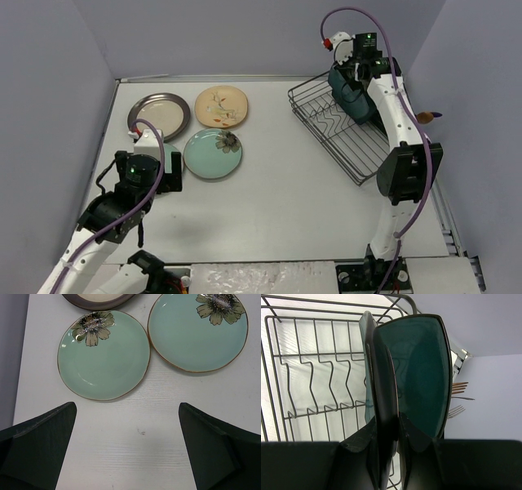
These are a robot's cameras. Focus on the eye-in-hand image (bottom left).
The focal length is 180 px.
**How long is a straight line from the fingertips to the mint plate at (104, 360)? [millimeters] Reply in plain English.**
From the end effector fingertips to the mint plate at (104, 360) it is 241 mm.

